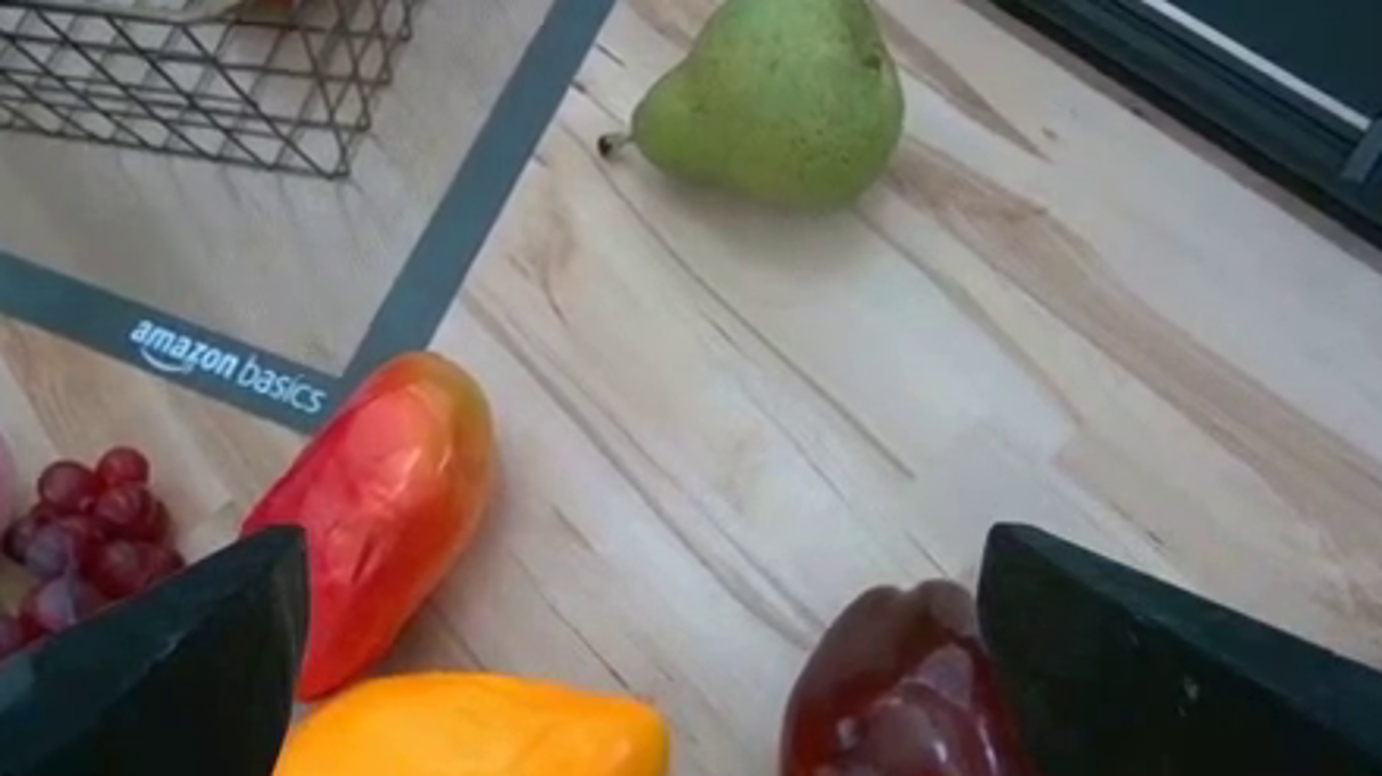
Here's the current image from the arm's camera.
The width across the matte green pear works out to 8cm.
